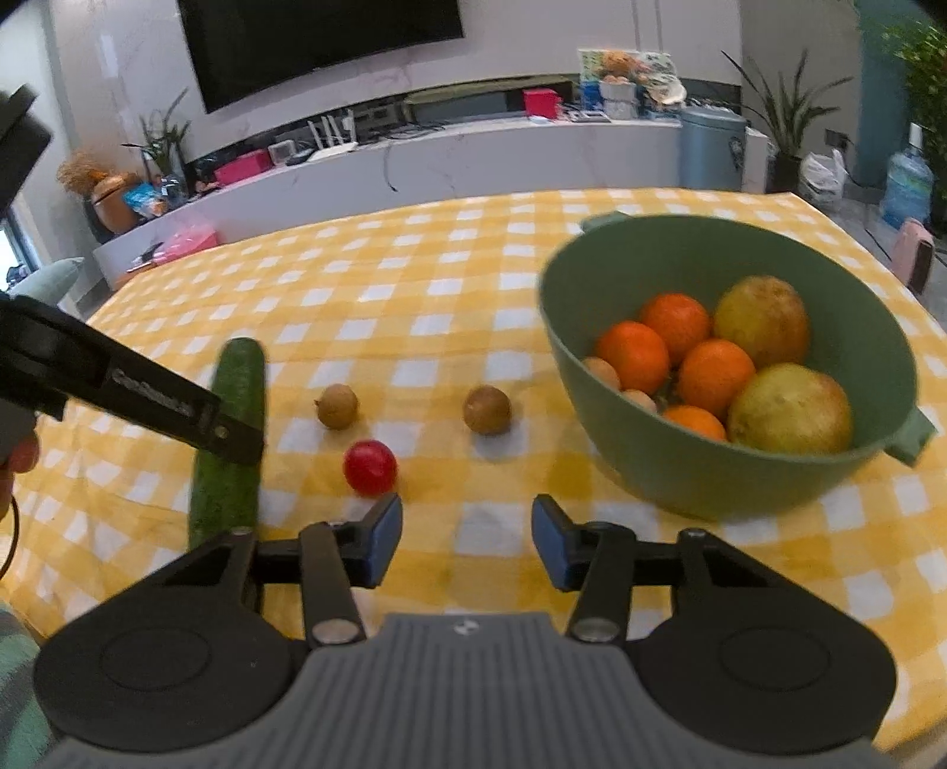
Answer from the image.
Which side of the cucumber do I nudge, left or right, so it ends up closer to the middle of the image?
Left.
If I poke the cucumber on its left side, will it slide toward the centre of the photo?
Yes.
